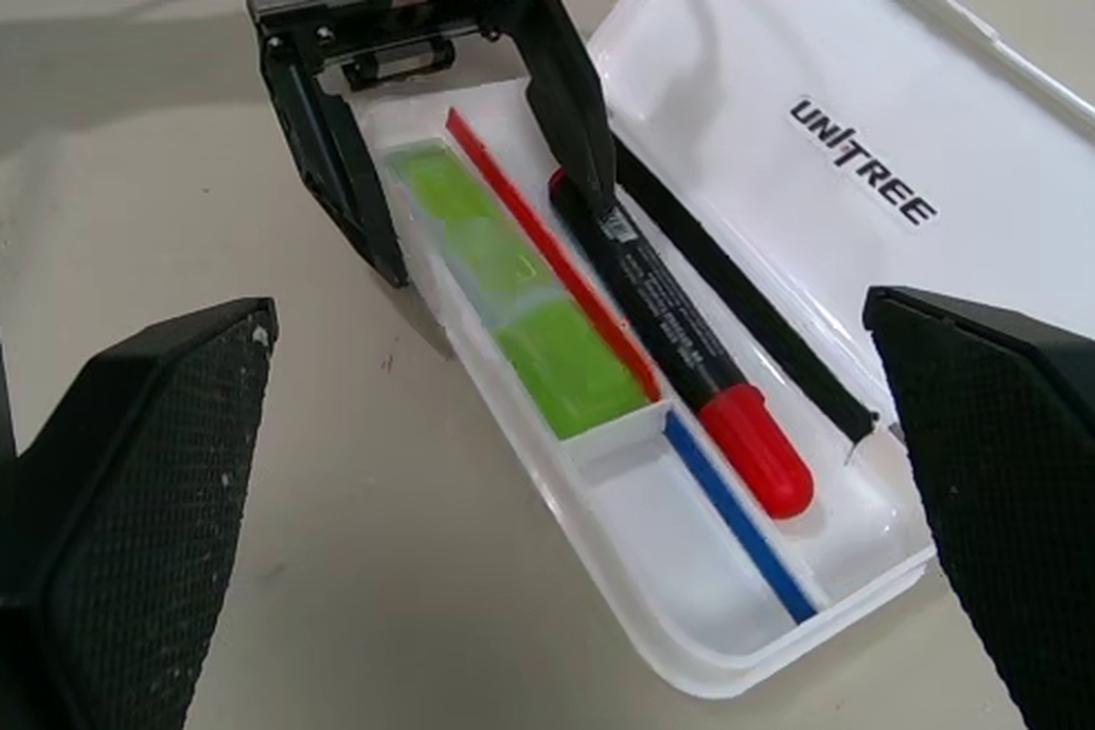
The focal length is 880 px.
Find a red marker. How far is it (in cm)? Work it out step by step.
Position in the image: (661, 311)
Endpoints: (557, 173), (803, 509)
Apparent size = √((803 - 557)² + (509 - 173)²) = 416 px
Real size ≈ 12.5 cm
Distance = focal length × real size / apparent size = 880 × 12.5 / 416 = 26.4 cm
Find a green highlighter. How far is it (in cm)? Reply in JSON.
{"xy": [577, 382], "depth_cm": 23.1}
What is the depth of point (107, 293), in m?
0.253
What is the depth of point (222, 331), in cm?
8.8
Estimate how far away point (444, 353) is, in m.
0.254
